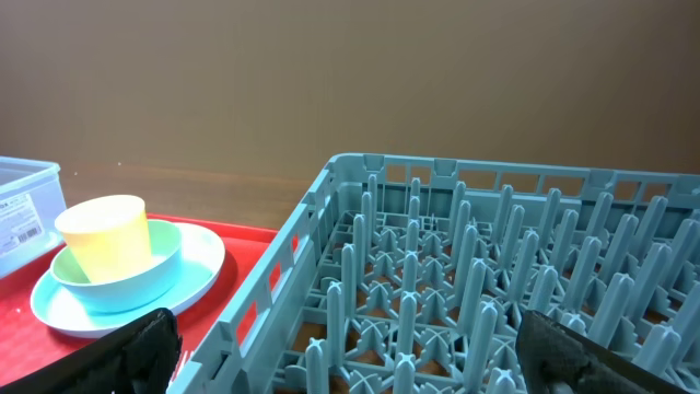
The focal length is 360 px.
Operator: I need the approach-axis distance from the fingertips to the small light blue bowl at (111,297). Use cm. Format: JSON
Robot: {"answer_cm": 17.8}
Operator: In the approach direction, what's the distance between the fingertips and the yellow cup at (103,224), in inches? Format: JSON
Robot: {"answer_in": 8.4}
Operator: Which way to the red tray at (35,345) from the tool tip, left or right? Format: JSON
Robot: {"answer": "left"}
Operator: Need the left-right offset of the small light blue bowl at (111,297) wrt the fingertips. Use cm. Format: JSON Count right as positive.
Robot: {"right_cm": -21.4}
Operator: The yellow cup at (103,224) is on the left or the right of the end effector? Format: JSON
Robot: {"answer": "left"}
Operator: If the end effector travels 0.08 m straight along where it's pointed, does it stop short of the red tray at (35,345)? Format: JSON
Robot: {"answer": true}
